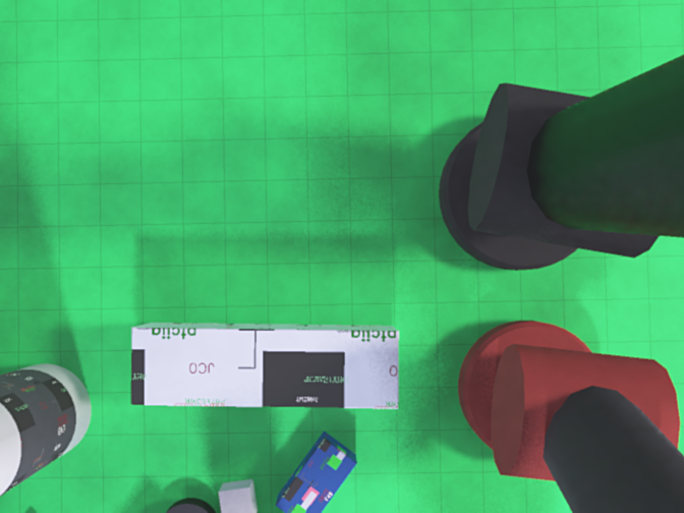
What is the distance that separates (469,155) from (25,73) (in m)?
0.425

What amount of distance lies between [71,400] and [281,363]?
0.192 m

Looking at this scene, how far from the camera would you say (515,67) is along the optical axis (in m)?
0.694

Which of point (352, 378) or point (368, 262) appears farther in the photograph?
point (368, 262)

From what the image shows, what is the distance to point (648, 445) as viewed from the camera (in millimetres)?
418

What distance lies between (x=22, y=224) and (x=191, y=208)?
0.162 metres

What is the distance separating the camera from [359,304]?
0.686 m

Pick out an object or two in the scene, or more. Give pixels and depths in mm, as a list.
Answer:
- box [265, 365]: 614 mm

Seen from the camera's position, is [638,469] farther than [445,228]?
No

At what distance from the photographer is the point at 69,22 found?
27.15 inches

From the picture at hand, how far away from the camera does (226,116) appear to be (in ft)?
2.261

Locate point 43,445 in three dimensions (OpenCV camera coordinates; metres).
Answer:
(-0.235, 0.148, 0.566)

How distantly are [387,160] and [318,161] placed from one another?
0.065 m

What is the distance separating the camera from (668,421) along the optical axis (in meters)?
0.495

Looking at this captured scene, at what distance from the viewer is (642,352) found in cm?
68.8

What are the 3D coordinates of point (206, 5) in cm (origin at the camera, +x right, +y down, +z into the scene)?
(-12.9, -23.9, 69.2)

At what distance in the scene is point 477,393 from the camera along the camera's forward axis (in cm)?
65.0

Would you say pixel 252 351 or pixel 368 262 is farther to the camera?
pixel 368 262
